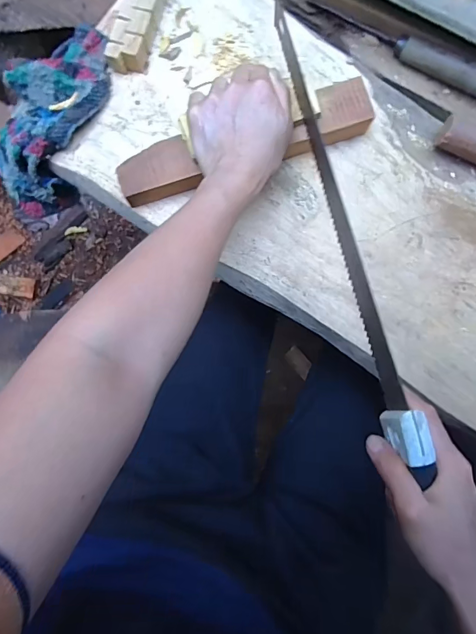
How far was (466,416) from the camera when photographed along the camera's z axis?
0.406 meters

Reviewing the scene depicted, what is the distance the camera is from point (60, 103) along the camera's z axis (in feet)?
1.384

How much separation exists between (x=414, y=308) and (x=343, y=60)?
28.2 cm

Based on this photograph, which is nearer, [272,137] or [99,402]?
[99,402]

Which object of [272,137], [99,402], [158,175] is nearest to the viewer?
[99,402]

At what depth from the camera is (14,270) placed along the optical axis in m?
1.099

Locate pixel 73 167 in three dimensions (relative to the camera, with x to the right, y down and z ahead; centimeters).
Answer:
(-18.2, -16.7, 43.5)

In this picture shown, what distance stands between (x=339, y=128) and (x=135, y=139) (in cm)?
21.9

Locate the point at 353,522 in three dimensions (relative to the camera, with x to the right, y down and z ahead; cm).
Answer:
(11.9, 21.2, 42.4)

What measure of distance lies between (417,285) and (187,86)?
0.332 m

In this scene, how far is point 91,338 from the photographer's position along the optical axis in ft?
0.685

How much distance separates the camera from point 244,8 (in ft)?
1.443

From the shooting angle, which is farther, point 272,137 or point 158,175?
point 158,175

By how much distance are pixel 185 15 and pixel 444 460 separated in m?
0.514

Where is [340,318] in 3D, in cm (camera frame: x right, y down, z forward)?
(10.6, 0.1, 41.8)

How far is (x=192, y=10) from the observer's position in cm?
44.1

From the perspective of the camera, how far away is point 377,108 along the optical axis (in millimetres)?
428

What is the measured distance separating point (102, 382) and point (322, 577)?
0.962 feet

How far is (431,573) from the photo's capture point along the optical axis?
0.937 ft

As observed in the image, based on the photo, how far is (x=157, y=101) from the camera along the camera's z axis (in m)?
0.441

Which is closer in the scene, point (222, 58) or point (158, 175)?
point (158, 175)

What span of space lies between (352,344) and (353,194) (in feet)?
0.523

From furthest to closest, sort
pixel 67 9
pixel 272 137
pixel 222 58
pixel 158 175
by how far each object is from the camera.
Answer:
pixel 67 9 > pixel 222 58 > pixel 158 175 > pixel 272 137
